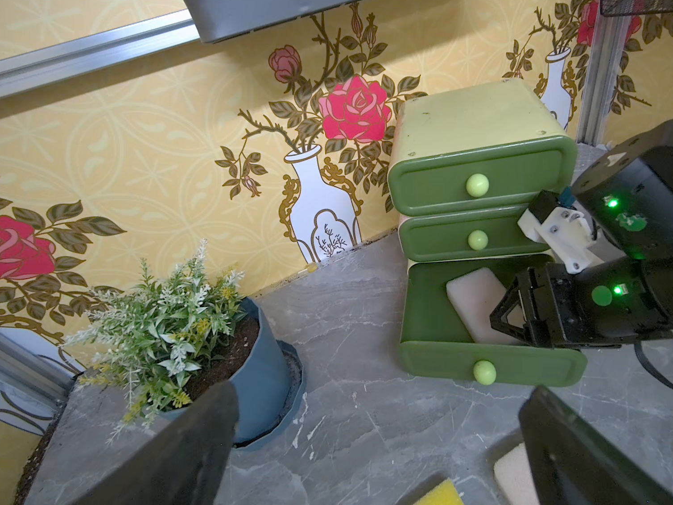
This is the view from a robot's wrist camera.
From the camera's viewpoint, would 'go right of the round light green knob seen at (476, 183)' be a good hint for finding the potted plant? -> no
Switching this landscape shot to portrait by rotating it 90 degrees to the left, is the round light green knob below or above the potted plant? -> above
